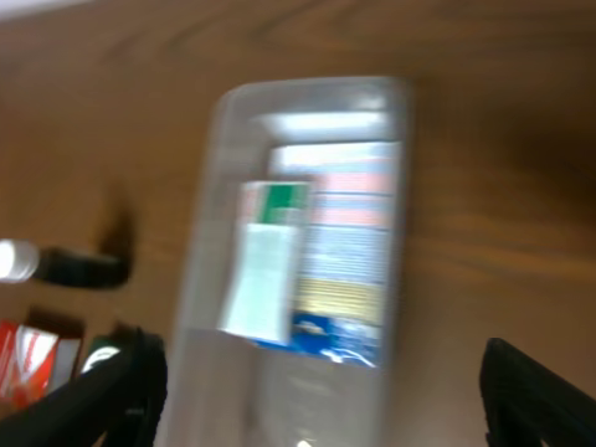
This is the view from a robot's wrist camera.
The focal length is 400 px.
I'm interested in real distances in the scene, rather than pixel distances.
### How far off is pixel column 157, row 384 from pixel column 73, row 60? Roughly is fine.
about 0.56 m

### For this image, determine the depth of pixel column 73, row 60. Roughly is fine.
about 0.53 m

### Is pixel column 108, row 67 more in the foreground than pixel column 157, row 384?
no

